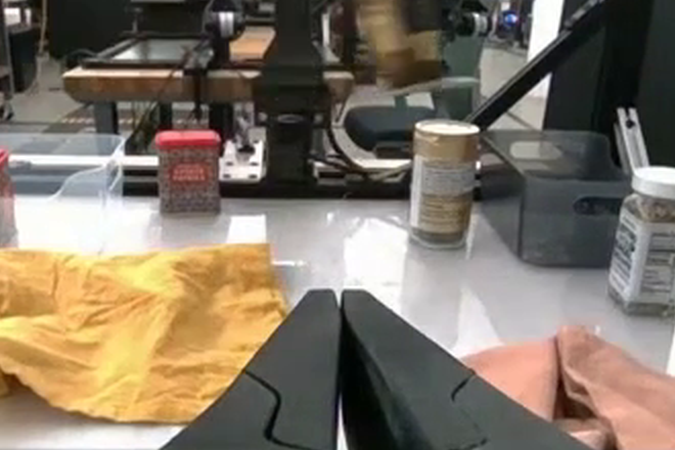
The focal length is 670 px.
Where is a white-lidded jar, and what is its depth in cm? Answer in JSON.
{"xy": [657, 213], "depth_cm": 47.7}
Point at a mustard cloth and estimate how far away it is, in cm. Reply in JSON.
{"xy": [125, 334], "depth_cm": 45.5}
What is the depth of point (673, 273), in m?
0.490
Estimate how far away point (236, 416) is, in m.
0.064
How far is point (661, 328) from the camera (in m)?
0.488
